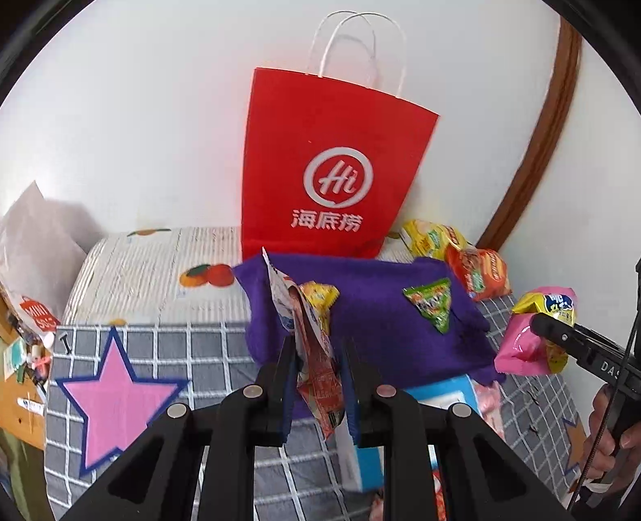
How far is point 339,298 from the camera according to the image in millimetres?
349

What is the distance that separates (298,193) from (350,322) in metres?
0.178

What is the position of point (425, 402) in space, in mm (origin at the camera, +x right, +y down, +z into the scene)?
(103, 135, 198)

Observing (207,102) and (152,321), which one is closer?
(152,321)

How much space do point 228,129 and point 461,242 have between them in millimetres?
504

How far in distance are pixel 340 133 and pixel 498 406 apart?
16.16 inches

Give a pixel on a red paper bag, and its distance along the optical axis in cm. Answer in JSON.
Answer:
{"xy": [326, 168], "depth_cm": 27.8}

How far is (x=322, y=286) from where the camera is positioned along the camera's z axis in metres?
0.285

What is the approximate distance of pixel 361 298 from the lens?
0.359 meters

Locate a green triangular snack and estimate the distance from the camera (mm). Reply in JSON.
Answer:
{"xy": [432, 305], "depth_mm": 339}

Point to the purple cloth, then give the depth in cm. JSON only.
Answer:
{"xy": [383, 319], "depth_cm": 34.0}

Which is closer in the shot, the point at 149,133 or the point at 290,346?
the point at 290,346

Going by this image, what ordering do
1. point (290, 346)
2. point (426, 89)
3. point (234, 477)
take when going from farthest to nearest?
1. point (426, 89)
2. point (290, 346)
3. point (234, 477)

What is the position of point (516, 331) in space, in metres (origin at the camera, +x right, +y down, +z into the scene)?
(0.174, 0.058, 0.164)

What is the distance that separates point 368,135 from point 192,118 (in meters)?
0.248

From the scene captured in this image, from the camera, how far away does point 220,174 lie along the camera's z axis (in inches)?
14.29

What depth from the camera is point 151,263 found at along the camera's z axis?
1.057 feet

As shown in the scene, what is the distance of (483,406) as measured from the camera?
240mm

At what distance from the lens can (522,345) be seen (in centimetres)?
15.6

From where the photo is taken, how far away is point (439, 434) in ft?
0.186
